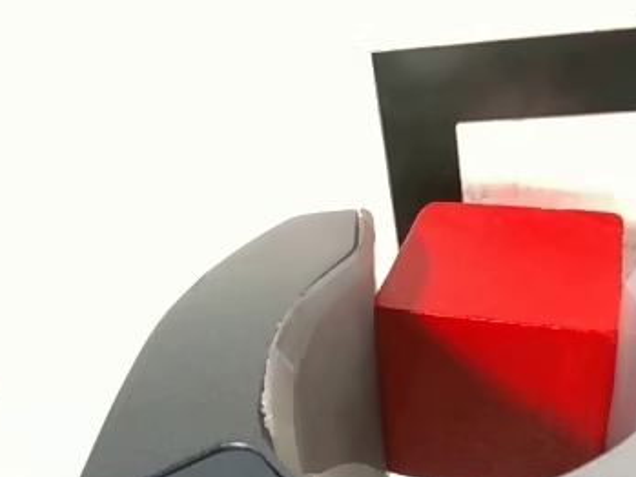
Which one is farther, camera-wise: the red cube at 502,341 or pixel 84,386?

pixel 84,386

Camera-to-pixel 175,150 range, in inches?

7.6 in

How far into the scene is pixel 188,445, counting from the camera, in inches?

3.0 in

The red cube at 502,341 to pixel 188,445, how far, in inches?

2.1 in

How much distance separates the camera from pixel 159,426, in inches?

3.1 in

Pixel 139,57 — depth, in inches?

7.2 in

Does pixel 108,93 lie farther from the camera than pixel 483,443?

yes

